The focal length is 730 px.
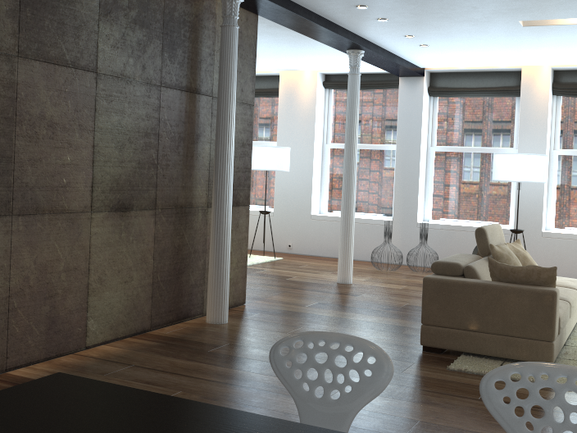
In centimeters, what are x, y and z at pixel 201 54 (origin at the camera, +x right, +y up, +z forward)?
(-77, 143, 637)

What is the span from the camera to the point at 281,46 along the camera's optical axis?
9467mm

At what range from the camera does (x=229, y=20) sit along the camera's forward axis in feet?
20.6

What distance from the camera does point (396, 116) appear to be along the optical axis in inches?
454

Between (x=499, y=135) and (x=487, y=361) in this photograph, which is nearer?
(x=487, y=361)

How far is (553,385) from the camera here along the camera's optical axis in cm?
207

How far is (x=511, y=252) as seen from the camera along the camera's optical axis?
21.0 feet

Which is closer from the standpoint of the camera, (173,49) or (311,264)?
(173,49)

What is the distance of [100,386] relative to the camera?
2.07 meters

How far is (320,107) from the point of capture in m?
11.9

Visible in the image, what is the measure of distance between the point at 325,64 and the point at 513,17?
4097 mm

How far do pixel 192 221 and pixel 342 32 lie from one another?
3.01 m

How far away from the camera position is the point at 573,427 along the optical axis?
2.02 metres

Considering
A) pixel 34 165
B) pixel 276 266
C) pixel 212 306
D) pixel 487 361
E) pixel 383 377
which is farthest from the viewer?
pixel 276 266

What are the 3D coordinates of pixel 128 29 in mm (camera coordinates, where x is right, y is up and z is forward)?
(-1216, 1415, 5493)

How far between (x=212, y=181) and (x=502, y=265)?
2693 millimetres

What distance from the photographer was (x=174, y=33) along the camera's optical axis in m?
6.00

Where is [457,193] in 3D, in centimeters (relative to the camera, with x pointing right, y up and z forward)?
(260, 35, 1110)

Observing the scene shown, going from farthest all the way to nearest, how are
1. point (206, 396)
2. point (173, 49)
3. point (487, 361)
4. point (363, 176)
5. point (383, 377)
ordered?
point (363, 176), point (173, 49), point (487, 361), point (206, 396), point (383, 377)

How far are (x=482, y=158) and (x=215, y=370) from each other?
281 inches

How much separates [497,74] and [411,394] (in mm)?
7309

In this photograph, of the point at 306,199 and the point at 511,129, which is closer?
the point at 511,129

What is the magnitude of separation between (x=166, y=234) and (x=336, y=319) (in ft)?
5.97
